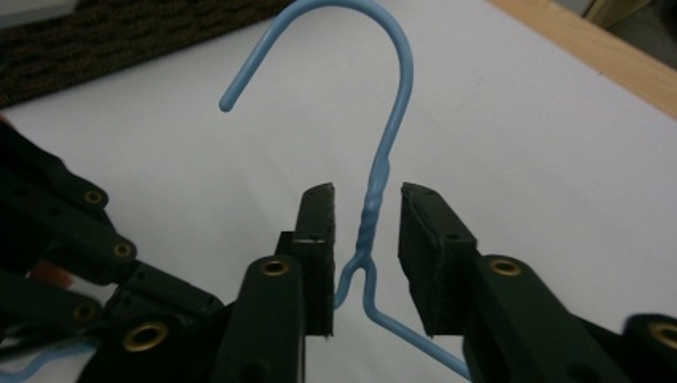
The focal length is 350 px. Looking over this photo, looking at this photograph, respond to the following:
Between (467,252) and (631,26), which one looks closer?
(467,252)

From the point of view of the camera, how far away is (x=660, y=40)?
4.153 ft

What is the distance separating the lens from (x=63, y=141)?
0.240 meters

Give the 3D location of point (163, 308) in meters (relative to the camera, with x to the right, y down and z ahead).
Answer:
(-0.052, 0.035, 0.103)

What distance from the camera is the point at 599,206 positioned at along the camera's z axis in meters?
0.219

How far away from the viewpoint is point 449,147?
24.2 cm

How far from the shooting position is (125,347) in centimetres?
5.6

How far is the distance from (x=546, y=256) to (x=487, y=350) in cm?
16.5

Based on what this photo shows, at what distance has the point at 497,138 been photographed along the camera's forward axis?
9.75 inches

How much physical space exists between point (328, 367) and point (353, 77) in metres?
0.210

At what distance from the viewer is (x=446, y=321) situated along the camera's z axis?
7.9 centimetres

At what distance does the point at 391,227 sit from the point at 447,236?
0.134m

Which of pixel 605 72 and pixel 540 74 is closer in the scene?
pixel 540 74

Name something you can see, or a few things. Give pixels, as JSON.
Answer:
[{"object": "blue wire hanger", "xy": [376, 198]}]

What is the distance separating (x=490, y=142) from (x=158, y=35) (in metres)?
0.264

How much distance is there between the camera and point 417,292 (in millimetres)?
90

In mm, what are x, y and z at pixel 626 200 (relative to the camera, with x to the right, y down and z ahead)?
(186, 6, 222)

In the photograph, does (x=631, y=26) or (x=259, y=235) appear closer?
(x=259, y=235)
